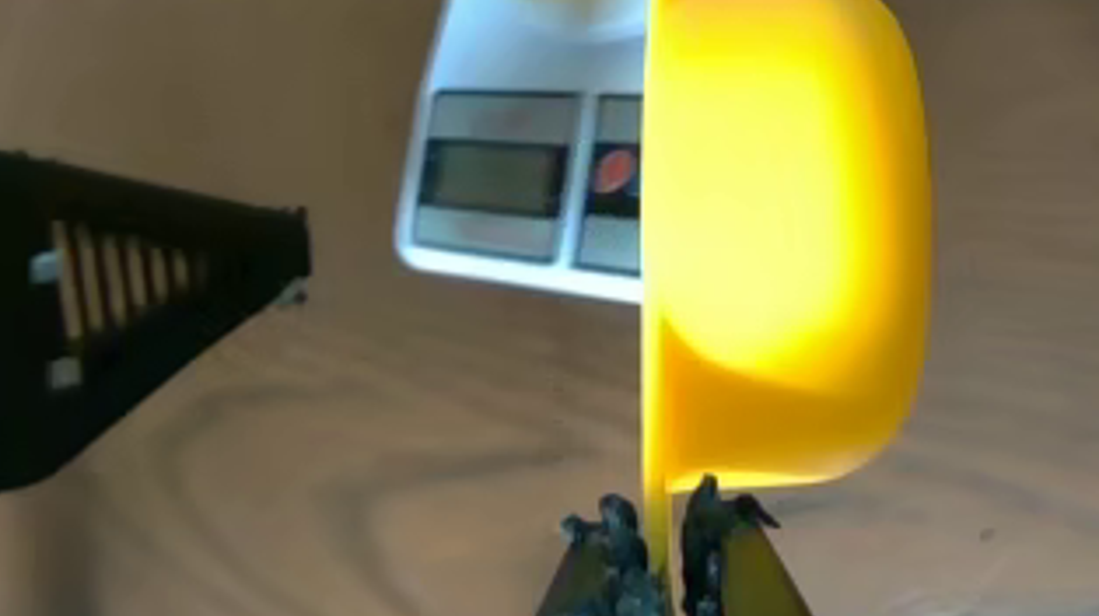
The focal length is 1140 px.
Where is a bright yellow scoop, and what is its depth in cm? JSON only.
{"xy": [789, 173], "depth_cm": 9.9}
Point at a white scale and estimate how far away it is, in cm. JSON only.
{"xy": [523, 166], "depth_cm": 37.3}
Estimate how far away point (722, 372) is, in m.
0.097
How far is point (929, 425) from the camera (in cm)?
29.5
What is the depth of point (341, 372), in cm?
41.9
